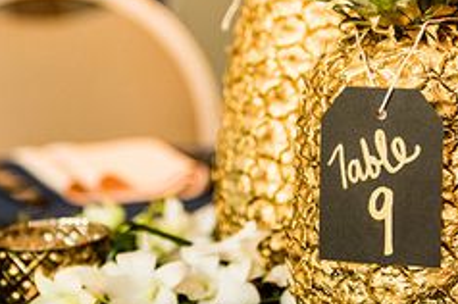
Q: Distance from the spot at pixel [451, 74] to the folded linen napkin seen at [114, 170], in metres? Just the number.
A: 0.63
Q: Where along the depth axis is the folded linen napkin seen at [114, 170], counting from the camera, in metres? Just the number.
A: 1.74
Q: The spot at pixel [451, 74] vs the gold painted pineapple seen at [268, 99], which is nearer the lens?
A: spot at pixel [451, 74]
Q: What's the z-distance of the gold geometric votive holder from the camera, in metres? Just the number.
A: 1.28
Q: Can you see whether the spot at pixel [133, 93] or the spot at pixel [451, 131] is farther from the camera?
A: spot at pixel [133, 93]
